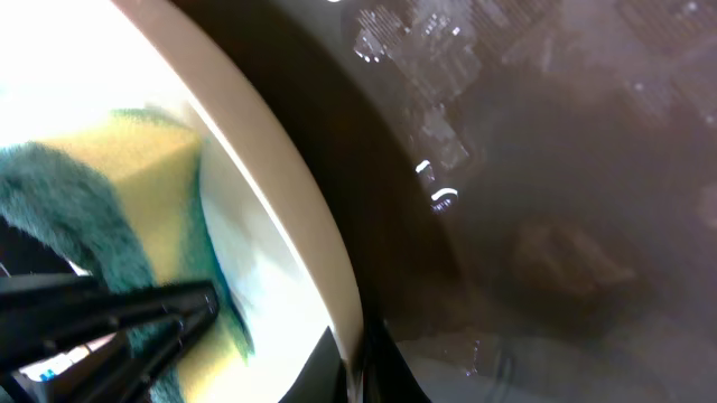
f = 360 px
What's the range from the camera to the spot at column 253, row 47?
Answer:
about 8 cm
Give the 3D distance separating the sponge at column 123, row 213 and the wet tray at column 561, row 224.
Answer:
about 11 cm
Straight-line distance, the spot at column 53, row 291 to the spot at column 606, row 309?
Answer:
about 14 cm
